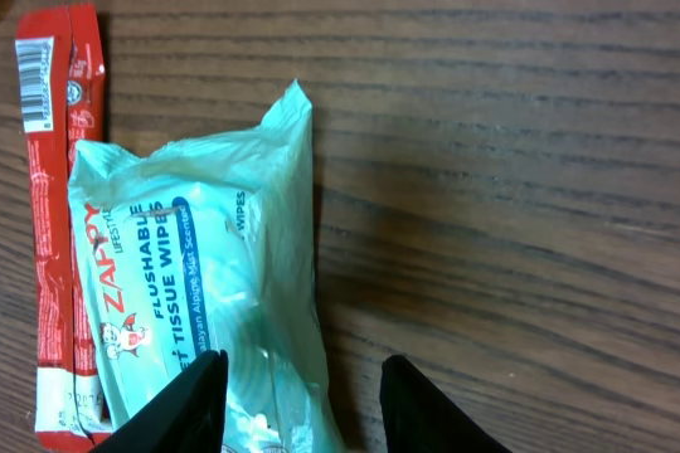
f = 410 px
For horizontal centring in the image, the long red stick packet at (57, 44) has to move to the right.
From the camera's view, relative to the teal packet at (192, 215), the long red stick packet at (57, 44) is on the left.
Sliding the long red stick packet at (57, 44) over to the teal packet at (192, 215) would move it in the image in this vertical direction: down.
